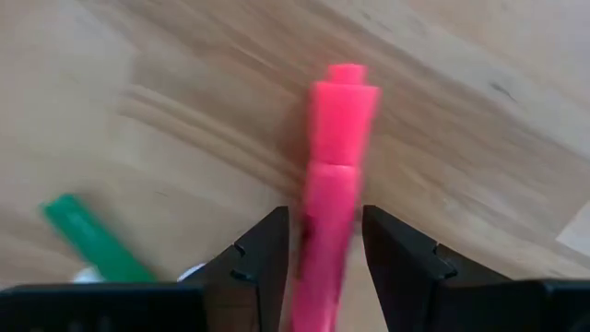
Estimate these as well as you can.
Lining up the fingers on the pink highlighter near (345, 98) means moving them 4 millimeters to the right and 43 millimeters up.
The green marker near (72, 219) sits 88 millimeters from the gripper's fingertips.
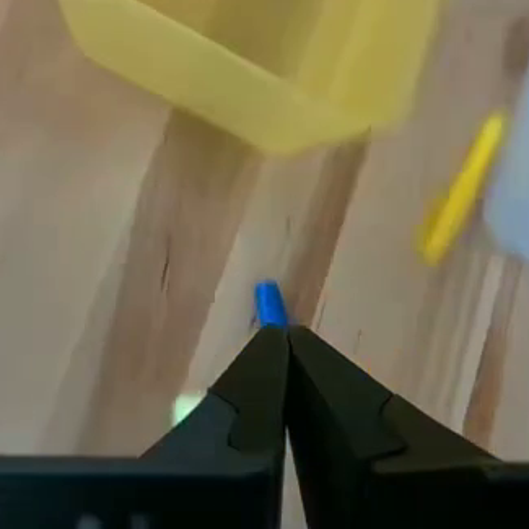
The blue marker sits 110 millimeters from the gripper's fingertips.
